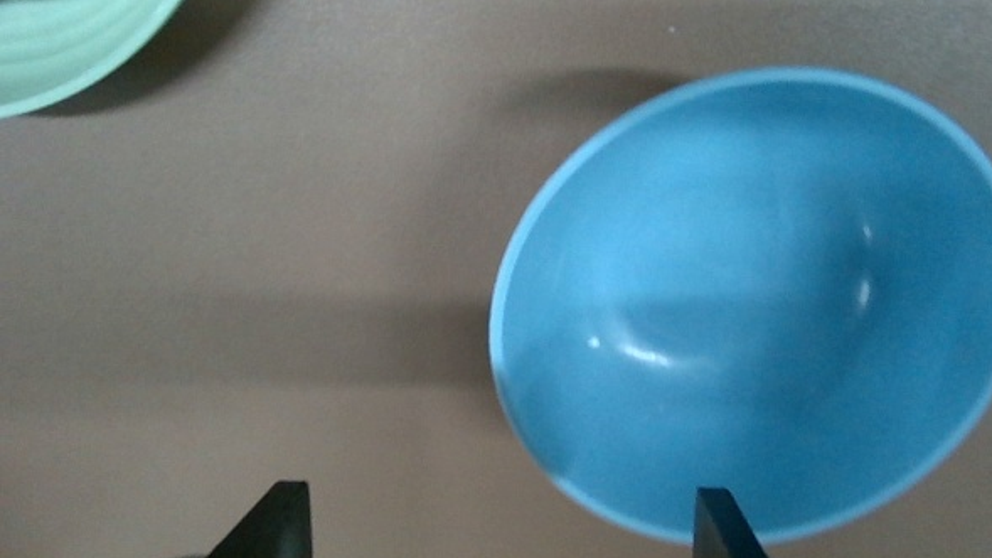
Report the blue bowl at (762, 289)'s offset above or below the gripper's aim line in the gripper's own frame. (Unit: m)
0.053 m up.
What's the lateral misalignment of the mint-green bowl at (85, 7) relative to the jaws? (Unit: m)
0.119 m left.
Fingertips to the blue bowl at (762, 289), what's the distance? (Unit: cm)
~11.4 cm.
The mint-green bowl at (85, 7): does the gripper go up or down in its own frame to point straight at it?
Up.
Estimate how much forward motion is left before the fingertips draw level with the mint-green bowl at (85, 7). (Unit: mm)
~30 mm.
